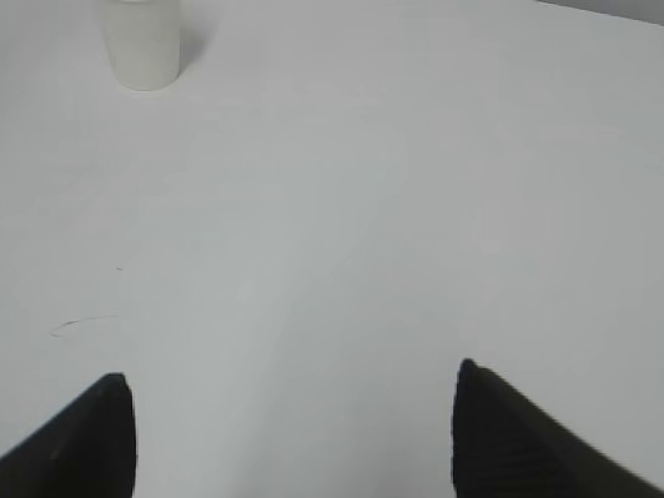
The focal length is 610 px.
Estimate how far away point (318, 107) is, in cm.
51.7
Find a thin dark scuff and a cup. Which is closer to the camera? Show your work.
Thin dark scuff: pixel (84, 322), depth ~ 37.0 cm
Cup: pixel (142, 43), depth ~ 45.8 cm
Comparison: 37.0 < 45.8
Closer: thin dark scuff
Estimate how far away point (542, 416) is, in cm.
9.7
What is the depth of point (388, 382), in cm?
36.8
